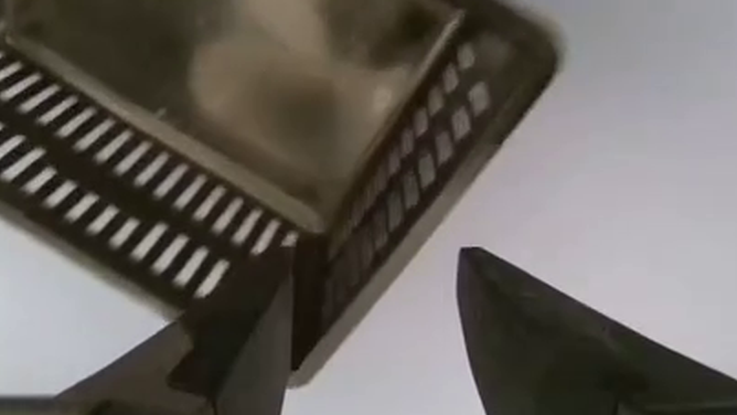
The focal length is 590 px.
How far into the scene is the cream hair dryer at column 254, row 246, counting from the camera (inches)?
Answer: There isn't a cream hair dryer in this view.
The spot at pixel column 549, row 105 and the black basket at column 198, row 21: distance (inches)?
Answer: Approximately 4 inches
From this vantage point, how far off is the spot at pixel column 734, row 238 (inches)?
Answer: Approximately 7 inches
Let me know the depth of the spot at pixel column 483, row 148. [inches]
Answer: Approximately 5 inches
